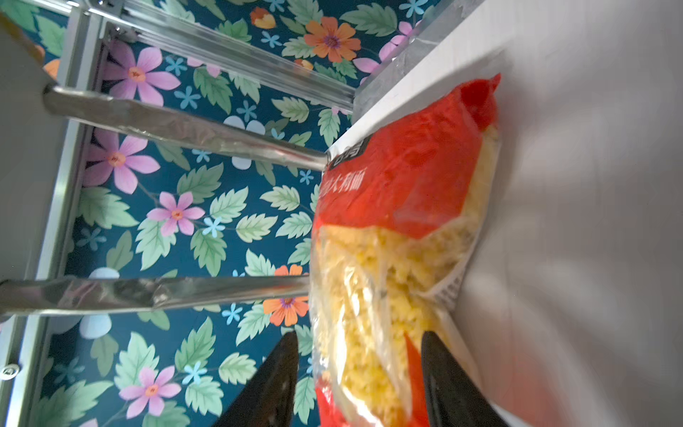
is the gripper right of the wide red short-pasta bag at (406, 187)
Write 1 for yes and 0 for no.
0

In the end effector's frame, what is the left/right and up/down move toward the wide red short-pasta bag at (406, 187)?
Right by 2 centimeters; up by 5 centimeters.

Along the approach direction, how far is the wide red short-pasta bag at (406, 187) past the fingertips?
About 4 centimeters.

